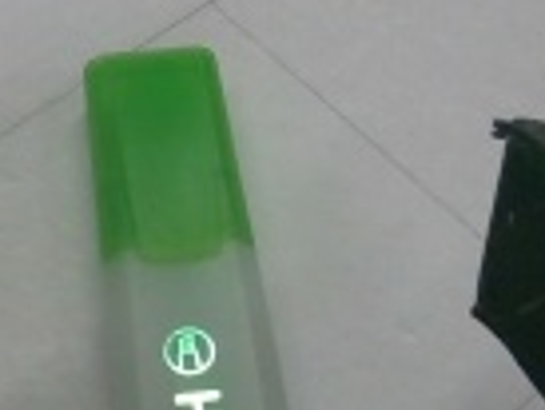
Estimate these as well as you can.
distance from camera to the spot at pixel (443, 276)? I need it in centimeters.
15.2 cm.

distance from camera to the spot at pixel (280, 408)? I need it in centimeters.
12.6 cm.

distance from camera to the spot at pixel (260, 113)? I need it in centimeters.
16.5 cm.

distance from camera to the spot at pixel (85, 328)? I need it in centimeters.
13.8 cm.

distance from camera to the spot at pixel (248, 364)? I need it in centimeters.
12.5 cm.

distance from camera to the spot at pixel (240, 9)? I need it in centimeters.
17.9 cm.

